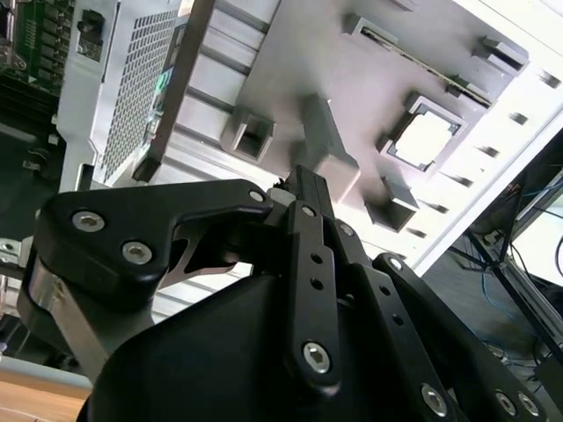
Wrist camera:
Q: Nearer to camera: the spot at x=103, y=141, or the cpu located at x=424, y=135?
A: the spot at x=103, y=141
Q: From the camera, how far is the spot at x=549, y=147? Give it in cm.
A: about 120.8 centimeters
Q: Say how far the spot at x=331, y=44 is from the cpu located at x=424, y=135. Give it in cm.
A: about 12.1 centimeters
Q: Estimate the distance between the camera and the spot at x=530, y=57. Give it in cm.
A: about 31.1 centimeters
